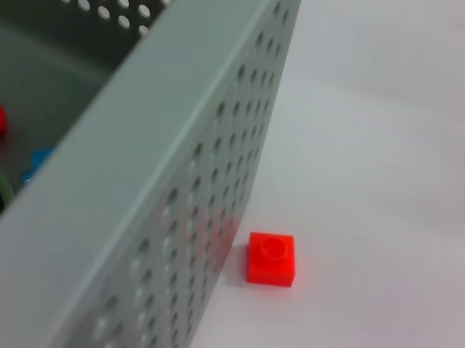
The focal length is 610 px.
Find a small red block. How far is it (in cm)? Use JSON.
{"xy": [271, 259], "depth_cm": 21.3}
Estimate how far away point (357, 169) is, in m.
0.249
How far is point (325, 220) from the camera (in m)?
0.234
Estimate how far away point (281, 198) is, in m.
0.241
